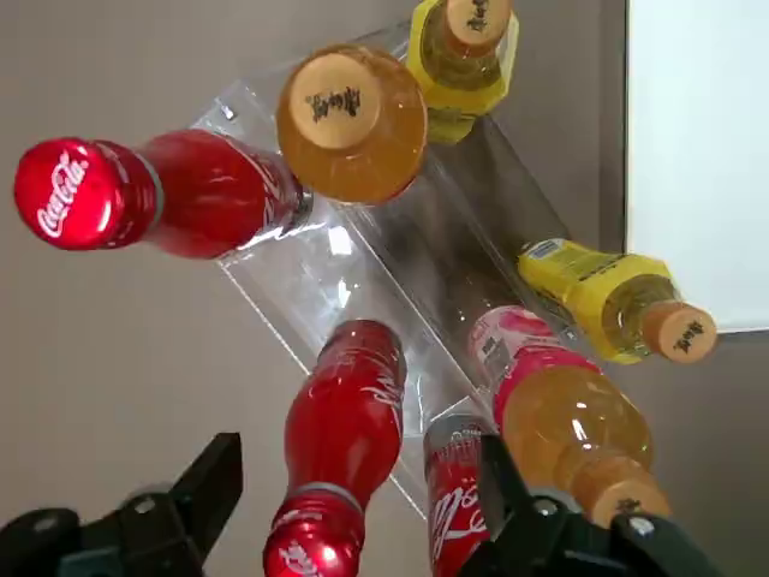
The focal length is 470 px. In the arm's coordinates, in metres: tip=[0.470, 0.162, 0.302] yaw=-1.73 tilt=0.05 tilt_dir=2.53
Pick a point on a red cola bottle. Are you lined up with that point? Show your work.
Red cola bottle: pixel (345, 415)
Where the gripper would land: (370, 402)
Offset right in the picture ≈ -0.009 m
Offset up in the picture ≈ -0.001 m
Picture right, in the arm's axes = (cos(yaw), sin(yaw)) = (cos(-1.73), sin(-1.73)) = (-0.159, -0.987)
Picture up, in the arm's axes = (-sin(yaw), cos(yaw)) = (0.987, -0.159)
Move = offset right × picture right + offset up × picture up = -0.009 × (-0.159, -0.987) + (-0.001) × (0.987, -0.159) = (0.000, 0.009) m
Goal = tip + move = (0.470, 0.162) + (0.000, 0.009) = (0.470, 0.171) m
Distance to move = √(0.000² + 0.009²) = 0.009 m
Lined up (within 0.02 m)? 0.009 < 0.02, so yes
